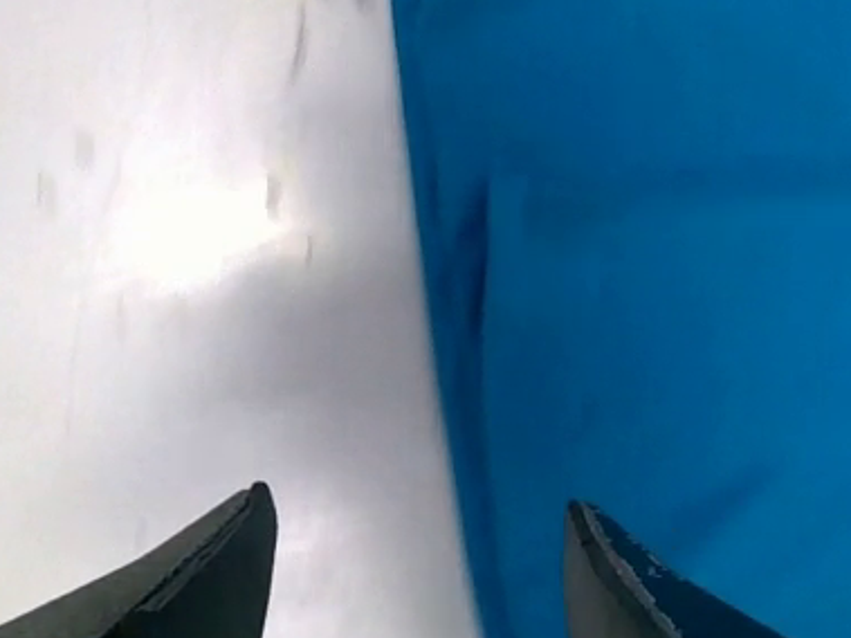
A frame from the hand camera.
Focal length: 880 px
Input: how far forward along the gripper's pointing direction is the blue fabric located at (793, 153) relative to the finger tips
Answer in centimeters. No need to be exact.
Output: 10 centimeters.
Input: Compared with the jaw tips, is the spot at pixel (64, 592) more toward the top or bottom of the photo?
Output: Bottom.
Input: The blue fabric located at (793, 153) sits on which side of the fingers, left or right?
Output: Right.
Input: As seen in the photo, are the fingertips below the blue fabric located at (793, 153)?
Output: Yes.
